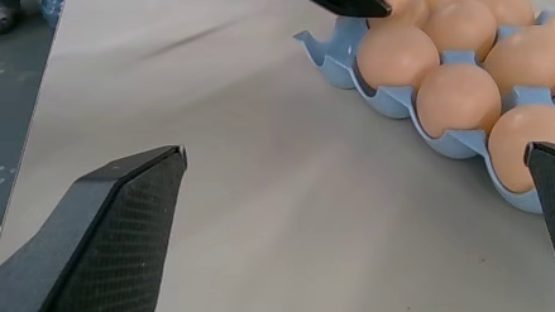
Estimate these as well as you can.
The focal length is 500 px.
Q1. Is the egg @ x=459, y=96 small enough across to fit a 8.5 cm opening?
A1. Yes

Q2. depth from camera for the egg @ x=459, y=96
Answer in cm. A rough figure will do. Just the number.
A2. 24

